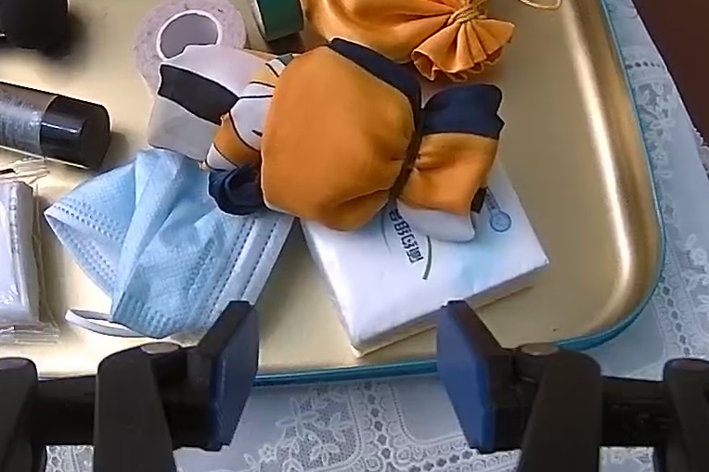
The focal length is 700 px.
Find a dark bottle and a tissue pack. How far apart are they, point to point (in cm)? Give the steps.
Dark bottle: pixel (31, 119), depth ~ 26.9 cm
Tissue pack: pixel (434, 267), depth ~ 23.8 cm
Difference in the image plane ~ 17.1 cm
Depth difference = 26.9 - 23.8 = 3.1 cm
Total distance = sqrt(difference in the image plane**2 + depth difference**2) = sqrt(17.1**2 + 3.1**2) = 17.4 cm
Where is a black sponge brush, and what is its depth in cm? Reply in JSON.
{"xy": [17, 7], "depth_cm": 28.7}
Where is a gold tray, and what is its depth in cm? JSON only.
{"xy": [620, 146], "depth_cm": 27.4}
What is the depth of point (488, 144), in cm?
21.9
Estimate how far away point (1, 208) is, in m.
0.26
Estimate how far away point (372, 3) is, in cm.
27.5
